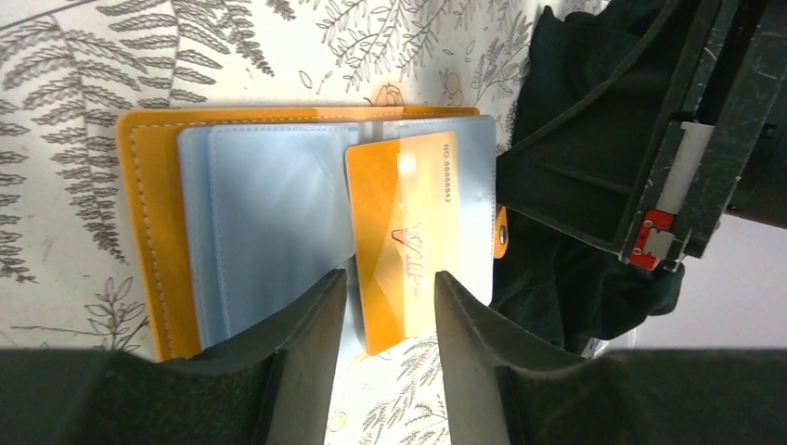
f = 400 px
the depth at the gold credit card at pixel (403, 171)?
6.0 in
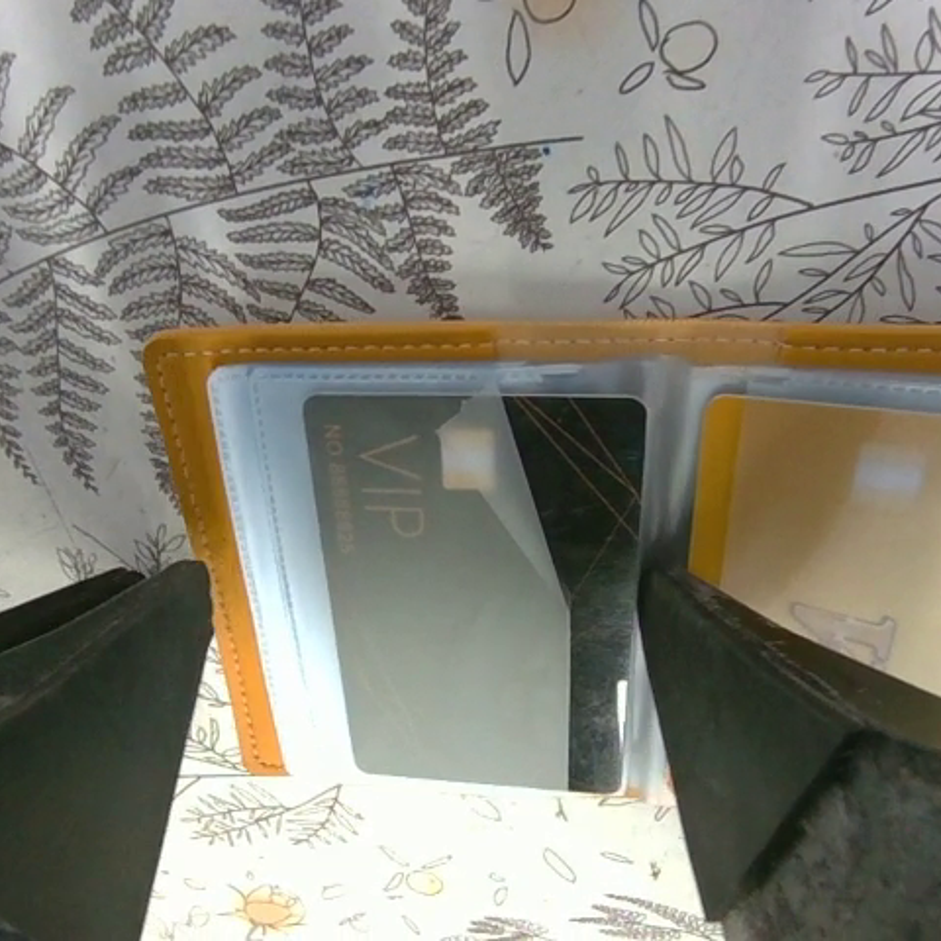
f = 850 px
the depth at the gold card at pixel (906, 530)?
4.8 in
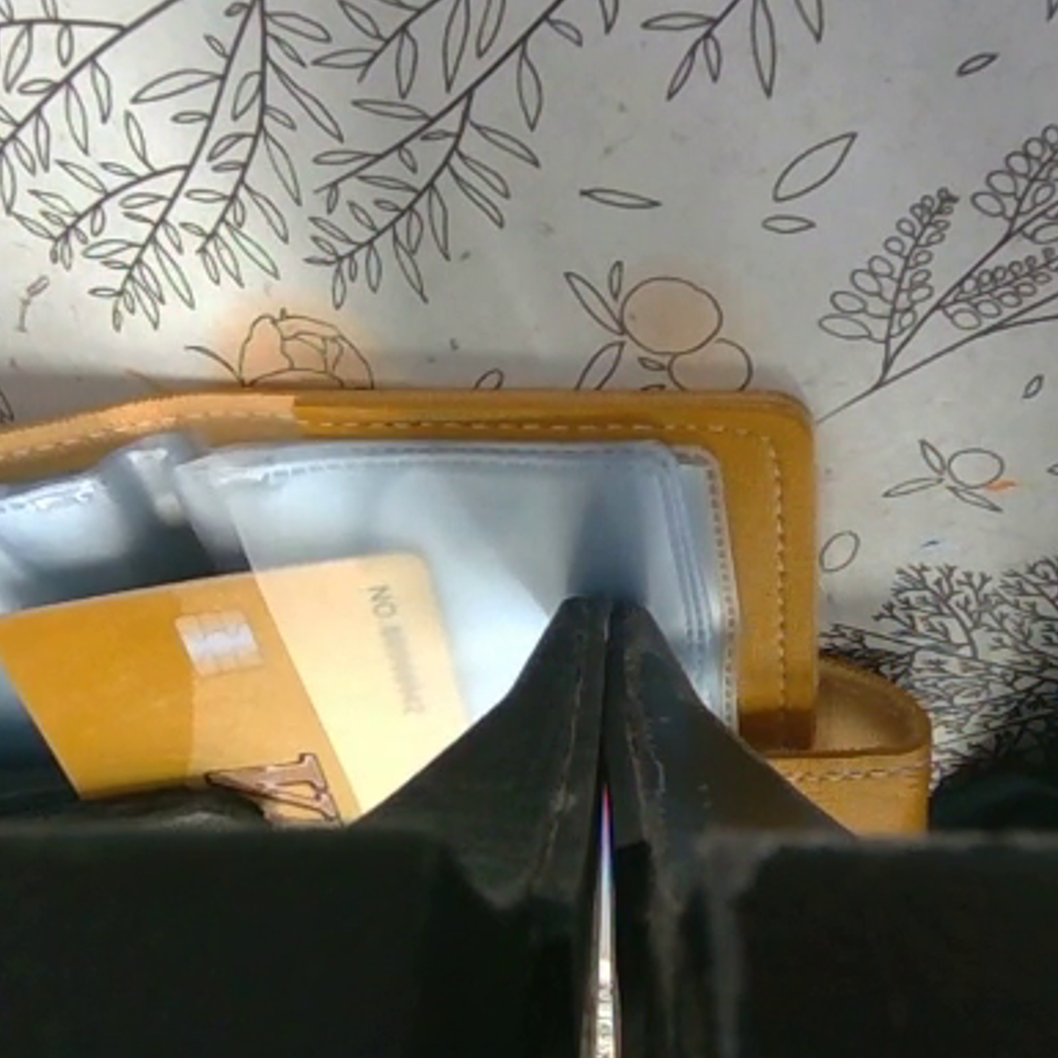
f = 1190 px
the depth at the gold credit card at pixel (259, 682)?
6.1 in
